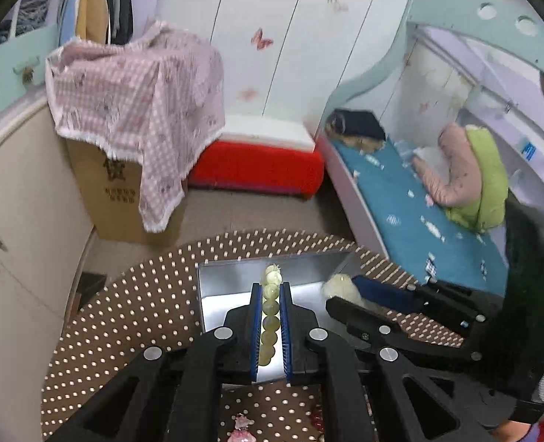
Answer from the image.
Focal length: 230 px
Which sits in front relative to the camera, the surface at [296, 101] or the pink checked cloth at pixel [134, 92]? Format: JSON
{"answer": "pink checked cloth at pixel [134, 92]"}
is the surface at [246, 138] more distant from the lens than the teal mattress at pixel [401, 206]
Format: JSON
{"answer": true}
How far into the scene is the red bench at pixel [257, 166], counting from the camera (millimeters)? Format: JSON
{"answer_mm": 1238}
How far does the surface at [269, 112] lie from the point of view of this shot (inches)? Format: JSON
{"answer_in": 53.9}
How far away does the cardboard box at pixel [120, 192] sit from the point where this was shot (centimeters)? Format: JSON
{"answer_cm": 78.2}
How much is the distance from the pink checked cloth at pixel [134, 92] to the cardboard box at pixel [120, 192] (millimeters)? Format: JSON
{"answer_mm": 455}
